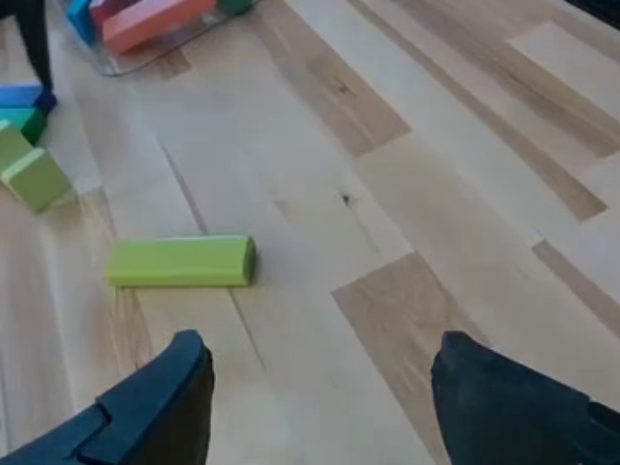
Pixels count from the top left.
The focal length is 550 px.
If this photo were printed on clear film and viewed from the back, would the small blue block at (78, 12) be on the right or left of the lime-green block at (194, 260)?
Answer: right
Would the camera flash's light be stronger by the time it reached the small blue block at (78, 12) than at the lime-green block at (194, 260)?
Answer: no
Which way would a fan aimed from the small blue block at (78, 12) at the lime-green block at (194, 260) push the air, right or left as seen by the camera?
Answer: right
